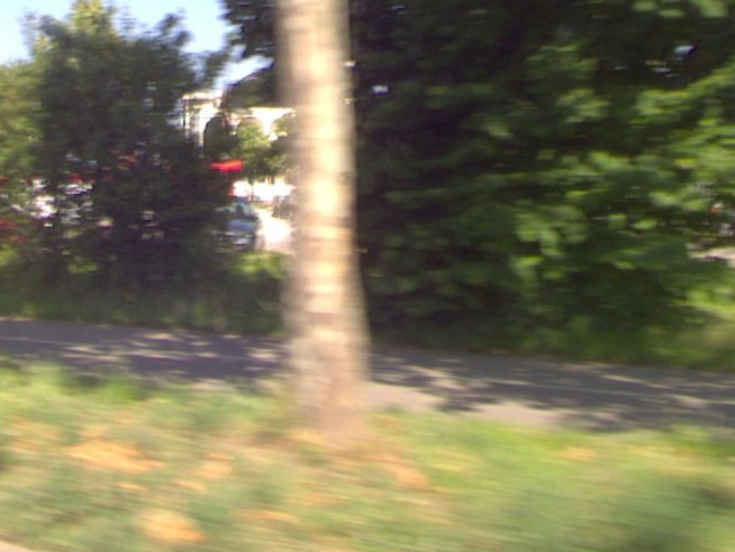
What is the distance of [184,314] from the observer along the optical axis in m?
13.8

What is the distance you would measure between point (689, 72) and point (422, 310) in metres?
4.58

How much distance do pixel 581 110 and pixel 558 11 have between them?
1.10m

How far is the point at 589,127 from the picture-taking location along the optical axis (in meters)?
12.2

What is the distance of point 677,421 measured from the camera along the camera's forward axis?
8275mm

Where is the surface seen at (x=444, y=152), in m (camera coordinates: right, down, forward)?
(0.80, -1.30, 12.52)

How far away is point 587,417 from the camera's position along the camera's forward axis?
8362 mm

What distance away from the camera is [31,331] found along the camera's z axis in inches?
494

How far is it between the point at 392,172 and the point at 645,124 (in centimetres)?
247

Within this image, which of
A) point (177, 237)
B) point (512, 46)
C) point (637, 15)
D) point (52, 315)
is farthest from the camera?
point (177, 237)

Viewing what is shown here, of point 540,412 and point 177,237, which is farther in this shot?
point 177,237

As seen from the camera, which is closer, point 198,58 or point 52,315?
point 52,315

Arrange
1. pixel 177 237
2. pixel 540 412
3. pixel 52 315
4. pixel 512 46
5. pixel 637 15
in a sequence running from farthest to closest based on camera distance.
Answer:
pixel 177 237 → pixel 52 315 → pixel 512 46 → pixel 637 15 → pixel 540 412

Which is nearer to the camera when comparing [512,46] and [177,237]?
[512,46]

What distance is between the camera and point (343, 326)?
6.00 meters

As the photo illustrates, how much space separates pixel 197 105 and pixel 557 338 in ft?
20.4

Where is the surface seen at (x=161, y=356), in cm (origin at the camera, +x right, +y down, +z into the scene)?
(-202, 76, 1085)

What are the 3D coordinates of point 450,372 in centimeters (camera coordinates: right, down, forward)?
(70, 82, 1040)

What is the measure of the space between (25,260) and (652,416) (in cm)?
1039

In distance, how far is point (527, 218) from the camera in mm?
11735

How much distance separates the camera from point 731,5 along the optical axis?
11613 millimetres

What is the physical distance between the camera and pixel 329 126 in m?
5.84

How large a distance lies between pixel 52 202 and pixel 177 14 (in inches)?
129
